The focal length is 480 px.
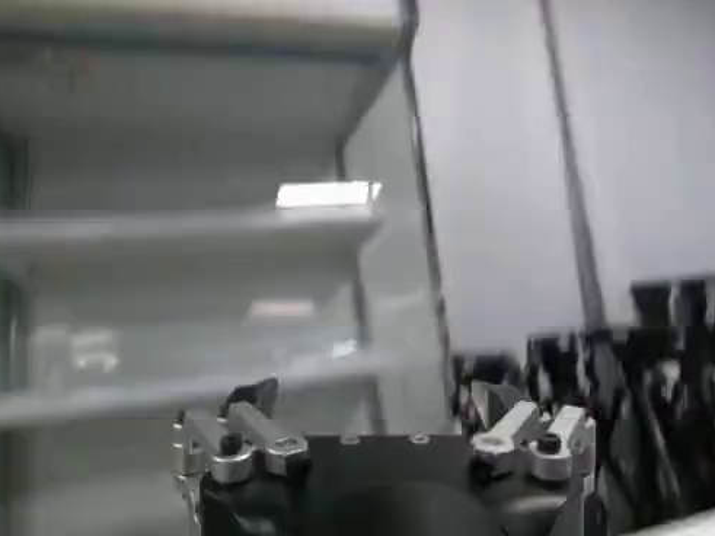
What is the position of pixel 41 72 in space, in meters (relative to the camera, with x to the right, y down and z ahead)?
(-0.697, -0.431, 1.039)

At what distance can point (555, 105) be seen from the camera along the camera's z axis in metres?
2.06

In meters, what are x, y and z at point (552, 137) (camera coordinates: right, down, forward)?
(0.819, -0.548, 2.042)

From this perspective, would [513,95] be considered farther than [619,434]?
Yes

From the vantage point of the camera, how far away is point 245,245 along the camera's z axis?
49.50 inches

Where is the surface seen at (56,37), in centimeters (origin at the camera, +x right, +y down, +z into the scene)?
(-60.2, -46.0, 94.2)

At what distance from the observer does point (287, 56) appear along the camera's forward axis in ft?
3.54

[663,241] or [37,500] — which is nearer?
[37,500]

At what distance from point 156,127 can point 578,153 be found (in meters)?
1.69

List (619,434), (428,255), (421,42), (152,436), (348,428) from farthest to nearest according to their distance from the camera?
(421,42)
(619,434)
(348,428)
(152,436)
(428,255)

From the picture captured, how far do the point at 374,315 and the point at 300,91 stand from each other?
0.69 m

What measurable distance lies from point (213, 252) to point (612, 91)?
1.89 m

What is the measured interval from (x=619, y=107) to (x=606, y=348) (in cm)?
121.9

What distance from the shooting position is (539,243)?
1.95 m

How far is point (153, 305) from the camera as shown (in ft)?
4.28

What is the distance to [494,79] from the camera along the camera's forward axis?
1989mm

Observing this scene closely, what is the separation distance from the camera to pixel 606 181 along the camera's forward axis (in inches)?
82.69

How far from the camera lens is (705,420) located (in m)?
1.40

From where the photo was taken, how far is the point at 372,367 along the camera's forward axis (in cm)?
104.8

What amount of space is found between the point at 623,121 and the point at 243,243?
1837mm

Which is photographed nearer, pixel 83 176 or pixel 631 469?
pixel 83 176

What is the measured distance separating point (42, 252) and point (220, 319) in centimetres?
46.9

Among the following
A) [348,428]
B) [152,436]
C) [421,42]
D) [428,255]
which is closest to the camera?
[428,255]
